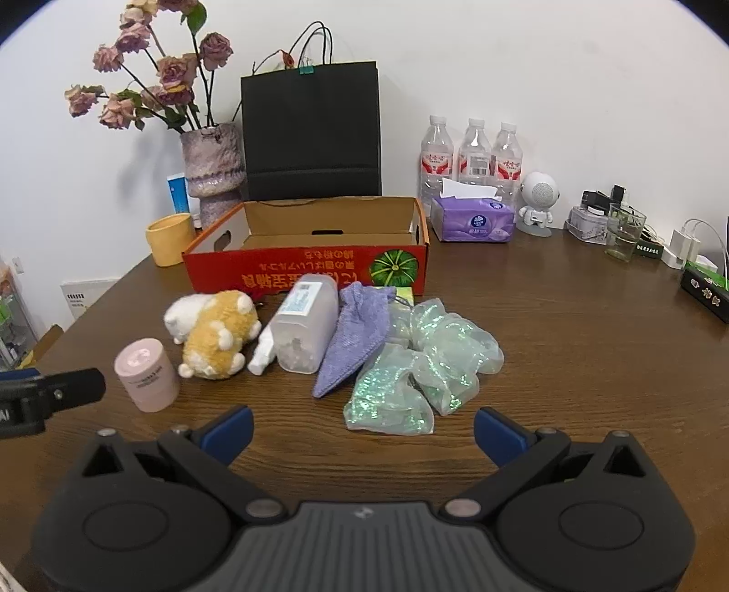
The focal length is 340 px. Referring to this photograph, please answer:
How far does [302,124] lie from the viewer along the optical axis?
51.5 centimetres

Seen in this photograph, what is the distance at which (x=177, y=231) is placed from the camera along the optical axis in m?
0.533

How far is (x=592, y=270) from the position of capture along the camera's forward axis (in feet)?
1.639

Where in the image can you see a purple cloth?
[358,337]

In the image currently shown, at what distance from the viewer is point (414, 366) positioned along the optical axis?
0.253m

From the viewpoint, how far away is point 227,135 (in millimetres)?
554

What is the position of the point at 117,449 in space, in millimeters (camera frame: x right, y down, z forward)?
(-63, 31, 66)

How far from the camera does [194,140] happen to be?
20.76 inches

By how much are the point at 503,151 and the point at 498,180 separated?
0.061 metres

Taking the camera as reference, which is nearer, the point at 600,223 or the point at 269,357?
the point at 269,357

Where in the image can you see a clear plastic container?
[305,328]

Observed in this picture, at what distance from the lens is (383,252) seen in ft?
1.284

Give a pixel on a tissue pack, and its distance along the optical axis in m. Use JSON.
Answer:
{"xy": [474, 221], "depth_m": 0.549}

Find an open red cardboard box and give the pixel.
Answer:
[299, 269]

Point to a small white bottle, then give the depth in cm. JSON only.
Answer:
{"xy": [264, 351], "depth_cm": 31.3}

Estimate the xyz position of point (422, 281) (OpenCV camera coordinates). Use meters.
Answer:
(0.072, -0.059, 0.413)

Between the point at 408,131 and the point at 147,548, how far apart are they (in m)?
0.733

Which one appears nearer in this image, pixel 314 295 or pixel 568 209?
pixel 314 295

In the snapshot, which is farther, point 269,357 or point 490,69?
point 490,69

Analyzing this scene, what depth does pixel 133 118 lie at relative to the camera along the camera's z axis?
427mm

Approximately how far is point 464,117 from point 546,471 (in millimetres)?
707

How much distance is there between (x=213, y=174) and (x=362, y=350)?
0.540 m

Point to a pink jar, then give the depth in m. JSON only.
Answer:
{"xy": [146, 376], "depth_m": 0.257}
